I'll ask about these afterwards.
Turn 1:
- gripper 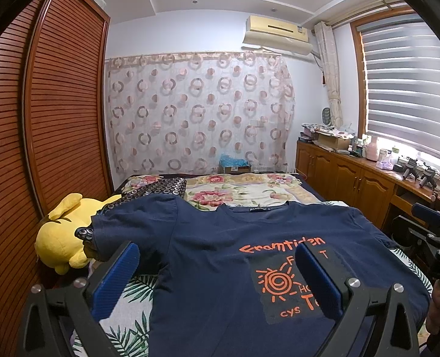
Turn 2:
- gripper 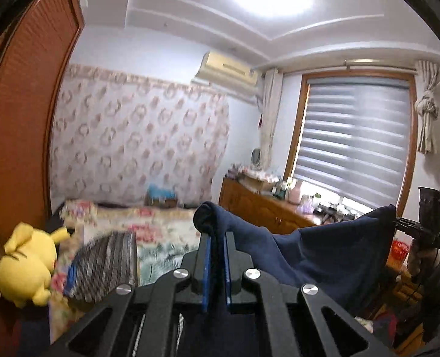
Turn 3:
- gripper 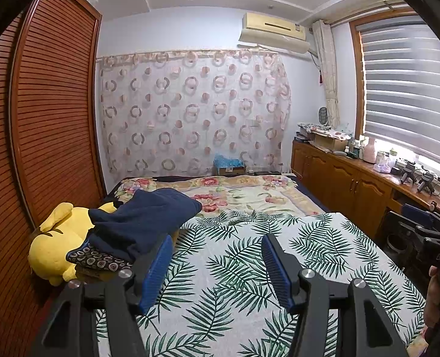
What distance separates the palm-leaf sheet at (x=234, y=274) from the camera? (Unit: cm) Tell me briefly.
The palm-leaf sheet at (x=234, y=274) sits about 33 cm away.
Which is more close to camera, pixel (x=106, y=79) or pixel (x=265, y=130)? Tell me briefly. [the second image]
Pixel (x=106, y=79), by the look of it.
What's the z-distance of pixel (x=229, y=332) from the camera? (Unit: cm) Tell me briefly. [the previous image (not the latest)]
The depth is 9 cm.
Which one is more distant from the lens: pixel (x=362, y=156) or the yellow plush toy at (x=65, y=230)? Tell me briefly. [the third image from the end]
The more distant is pixel (x=362, y=156).
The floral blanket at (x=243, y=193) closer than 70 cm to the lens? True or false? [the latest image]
false
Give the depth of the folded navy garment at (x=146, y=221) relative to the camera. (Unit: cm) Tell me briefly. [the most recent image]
That's 34 cm.
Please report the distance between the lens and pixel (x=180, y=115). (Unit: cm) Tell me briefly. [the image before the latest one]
214 cm, roughly.
